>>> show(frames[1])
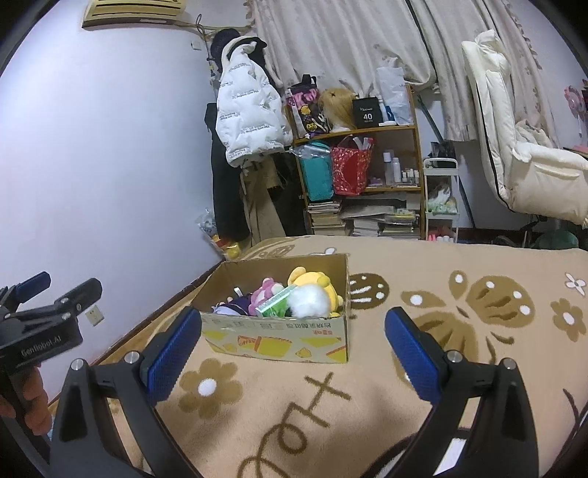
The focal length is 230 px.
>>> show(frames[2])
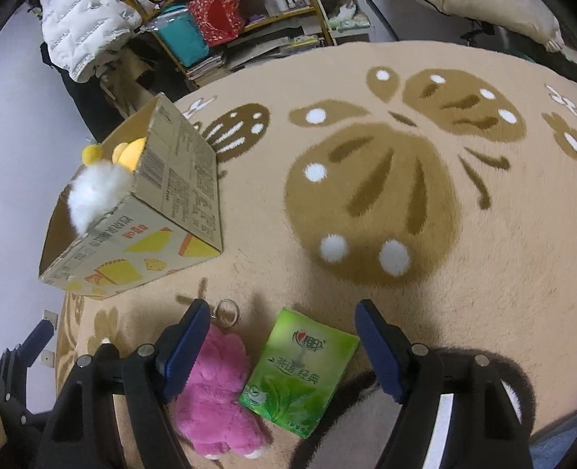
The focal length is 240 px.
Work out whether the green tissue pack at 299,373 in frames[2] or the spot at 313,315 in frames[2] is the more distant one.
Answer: The spot at 313,315 in frames[2].
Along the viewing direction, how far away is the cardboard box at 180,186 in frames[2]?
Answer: Approx. 17.7 cm.
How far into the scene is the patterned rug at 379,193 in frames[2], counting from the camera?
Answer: Approx. 18.4 cm.
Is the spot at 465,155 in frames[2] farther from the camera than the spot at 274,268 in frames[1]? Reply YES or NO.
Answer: NO.
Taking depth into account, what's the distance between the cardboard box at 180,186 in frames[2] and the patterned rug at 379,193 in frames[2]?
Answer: Approx. 16.4 cm.
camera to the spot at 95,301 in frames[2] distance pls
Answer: Approx. 26.3 cm.
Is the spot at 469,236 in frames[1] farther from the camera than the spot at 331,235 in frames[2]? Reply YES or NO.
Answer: YES.
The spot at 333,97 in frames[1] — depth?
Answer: Approx. 104.4 cm.
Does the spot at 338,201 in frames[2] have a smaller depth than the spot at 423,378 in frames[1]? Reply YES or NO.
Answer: NO.
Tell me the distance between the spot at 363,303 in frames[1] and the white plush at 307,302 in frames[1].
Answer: Approx. 18.9 cm.
